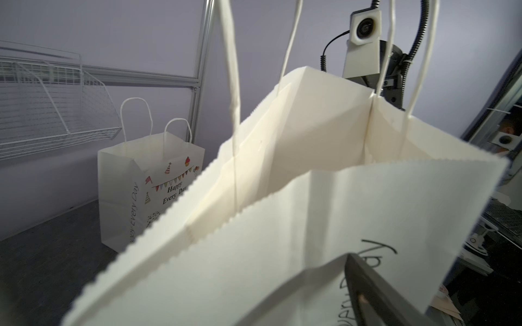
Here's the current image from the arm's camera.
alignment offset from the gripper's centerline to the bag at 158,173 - 24.6 cm to the left, then 13.2 cm down.
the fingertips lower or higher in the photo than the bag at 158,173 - Lower.
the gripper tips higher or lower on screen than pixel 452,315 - Higher.
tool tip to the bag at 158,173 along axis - 31.0 cm.
